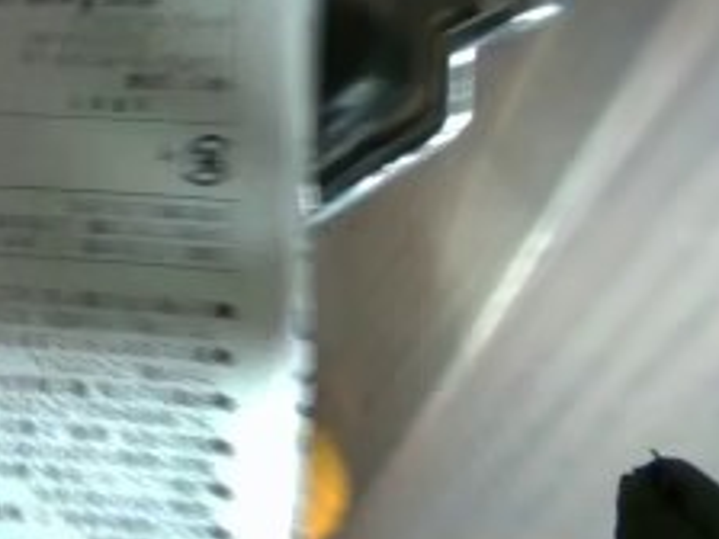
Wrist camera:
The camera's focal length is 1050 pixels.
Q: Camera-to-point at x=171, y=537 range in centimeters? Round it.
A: 14
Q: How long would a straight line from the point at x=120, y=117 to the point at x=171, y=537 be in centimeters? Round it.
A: 6
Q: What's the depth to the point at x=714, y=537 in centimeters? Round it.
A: 8
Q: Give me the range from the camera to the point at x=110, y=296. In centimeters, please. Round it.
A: 13
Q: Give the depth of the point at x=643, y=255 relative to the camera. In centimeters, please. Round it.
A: 19
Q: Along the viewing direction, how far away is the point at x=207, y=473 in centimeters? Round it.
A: 14
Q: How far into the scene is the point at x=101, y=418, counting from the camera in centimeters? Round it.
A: 14
